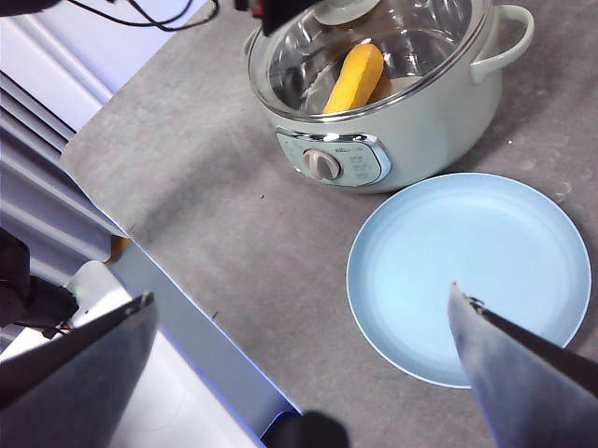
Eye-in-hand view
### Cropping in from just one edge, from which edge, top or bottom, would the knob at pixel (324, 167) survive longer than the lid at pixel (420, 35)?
top

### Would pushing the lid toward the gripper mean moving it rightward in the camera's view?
no

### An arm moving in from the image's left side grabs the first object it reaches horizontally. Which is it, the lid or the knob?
the knob

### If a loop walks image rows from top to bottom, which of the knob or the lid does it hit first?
the lid

